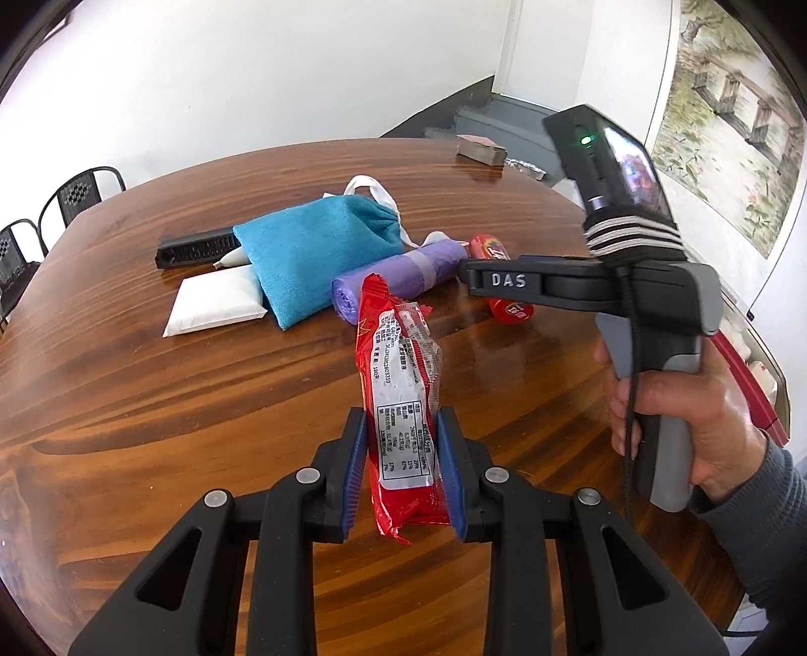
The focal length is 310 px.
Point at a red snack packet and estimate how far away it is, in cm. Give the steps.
Pixel: (399, 361)
Opposite edges: (366, 410), (437, 406)
Size in pixels = sqrt((437 - 366)^2 + (410 - 406)^2) = 71 px
Real size: about 2.7 cm
Distance from the camera = focal length * real size / size in pixels = 310 * 2.7 / 71 = 11.8 cm
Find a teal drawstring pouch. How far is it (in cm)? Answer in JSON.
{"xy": [301, 247], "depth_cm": 20.3}
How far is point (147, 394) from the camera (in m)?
0.153
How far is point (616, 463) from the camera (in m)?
0.155
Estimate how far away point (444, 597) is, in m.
0.105
